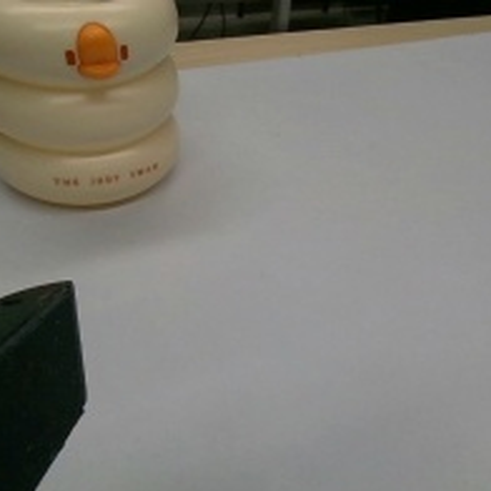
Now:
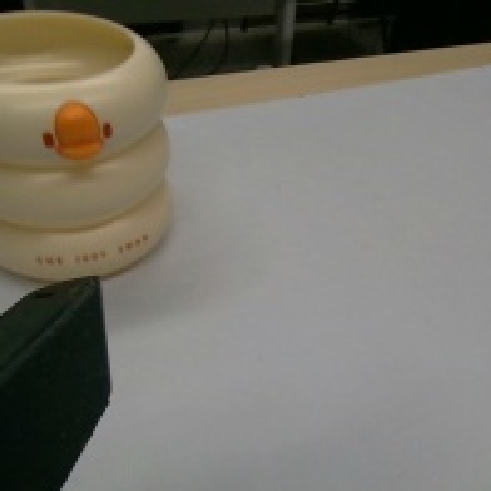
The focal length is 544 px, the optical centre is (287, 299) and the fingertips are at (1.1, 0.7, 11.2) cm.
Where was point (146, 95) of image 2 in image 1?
[159, 24]
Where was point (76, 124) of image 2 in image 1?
[96, 43]
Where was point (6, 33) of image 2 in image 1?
out of view
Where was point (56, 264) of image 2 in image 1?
[72, 185]
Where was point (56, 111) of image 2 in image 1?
[78, 30]
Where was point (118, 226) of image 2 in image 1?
[131, 153]
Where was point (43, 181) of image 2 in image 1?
[62, 102]
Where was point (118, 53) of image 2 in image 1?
out of view
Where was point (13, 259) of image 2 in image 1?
[31, 183]
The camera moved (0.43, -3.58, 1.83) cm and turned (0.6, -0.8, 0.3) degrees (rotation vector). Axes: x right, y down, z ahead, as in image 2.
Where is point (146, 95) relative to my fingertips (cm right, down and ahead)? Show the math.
In image 1: (159, 24)
Lens distortion: small
Corrected for the turn = (159, 24) rotated by (-0.6, 0.8, -0.3) degrees = (166, 33)
Parallax in y = 33 − 95 = -62 px
Pixels from centre = 33 − 299 = -266 px
Depth = (focal length × move down − pixels from centre × move ahead) ÷ parallax = (544 × (-3.58) − (-266) × 1.83) ÷ (-62) = (-1947.52 − (-486.78)) ÷ (-62) = -1460.74 ÷ (-62) = 23.6 cm
Right of the camera = (x − centre x) × depth ÷ focal length = (146 − 287) × 23.6 ÷ 544 = -6.1 cm
Down from the camera = (y − centre y) × depth ÷ focal length = (95 − 299) × 23.6 ÷ 544 = -8.9 cm
Offset = (right, down, depth) − fingertips = (-6.1, -8.9, 23.6) − (1.1, 0.7, 11.2) = (-7.2, -9.6, 12.4) cm
Would the fingertips close on that exact spot? no
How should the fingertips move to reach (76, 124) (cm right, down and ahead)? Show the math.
In image 1: (96, 43)
Lens distortion: small
Corrected for the turn = (96, 43) rotated by (-0.6, 0.8, -0.3) degrees = (104, 52)
Parallax in y = 52 − 124 = -72 px
Pixels from centre = 52 − 299 = -247 px
Depth = (focal length × move down − pixels from centre × move ahead) ÷ parallax = (544 × (-3.58) − (-247) × 1.83) ÷ (-72) = (-1947.52 − (-452.01)) ÷ (-72) = -1495.51 ÷ (-72) = 20.8 cm
Right of the camera = (x − centre x) × depth ÷ focal length = (76 − 287) × 20.8 ÷ 544 = -8.1 cm
Down from the camera = (y − centre y) × depth ÷ focal length = (124 − 299) × 20.8 ÷ 544 = -6.7 cm
Offset = (right, down, depth) − fingertips = (-8.1, -6.7, 20.8) − (1.1, 0.7, 11.2) = (-9.2, -7.4, 9.6) cm
Would the fingertips close on that exact spot? no
